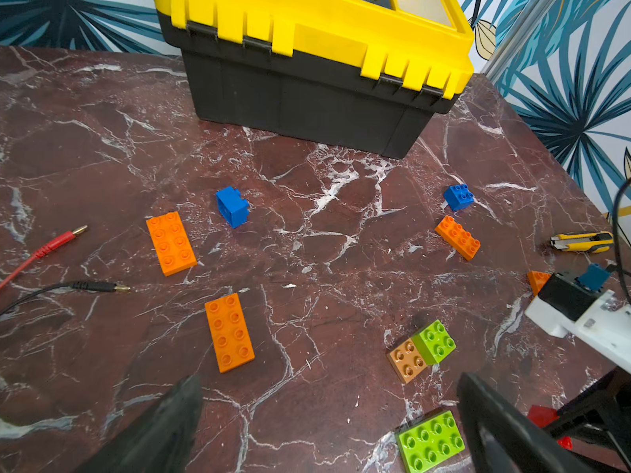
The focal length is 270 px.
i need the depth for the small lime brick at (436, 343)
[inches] 11.1 inches
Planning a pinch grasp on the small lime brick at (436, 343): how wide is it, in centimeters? 3.7 centimeters
